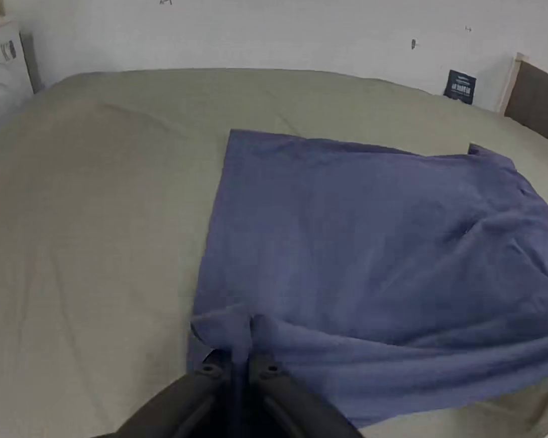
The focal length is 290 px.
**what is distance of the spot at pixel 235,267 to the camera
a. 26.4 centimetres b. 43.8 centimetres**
a.

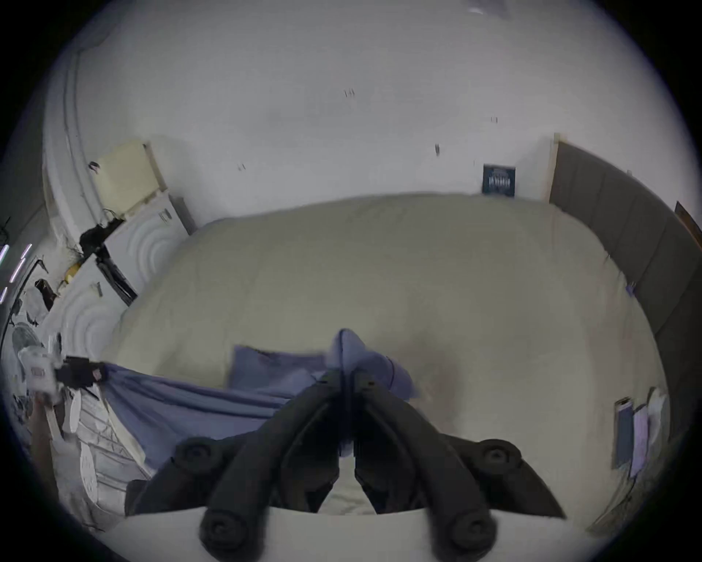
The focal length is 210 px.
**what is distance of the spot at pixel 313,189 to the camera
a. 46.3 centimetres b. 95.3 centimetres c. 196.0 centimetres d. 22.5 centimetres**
b.

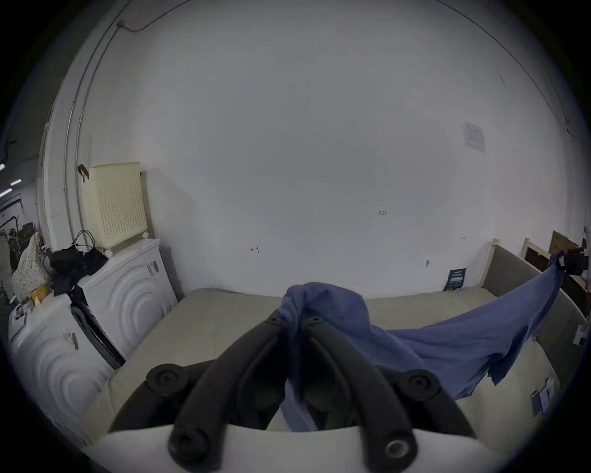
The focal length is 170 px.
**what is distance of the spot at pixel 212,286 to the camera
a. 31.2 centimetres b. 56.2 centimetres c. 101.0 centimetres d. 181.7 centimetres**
c.

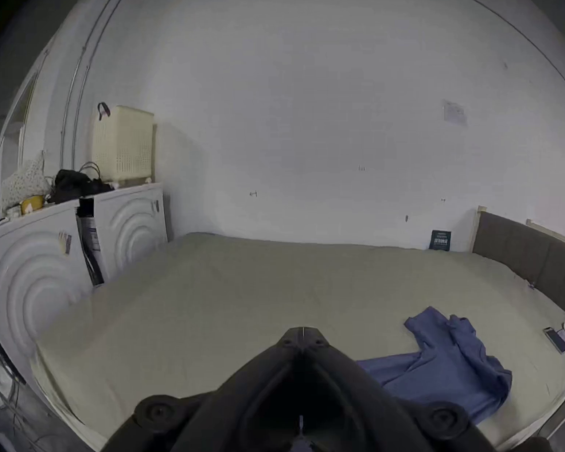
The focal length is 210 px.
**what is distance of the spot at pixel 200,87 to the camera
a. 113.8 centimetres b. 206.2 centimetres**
a.

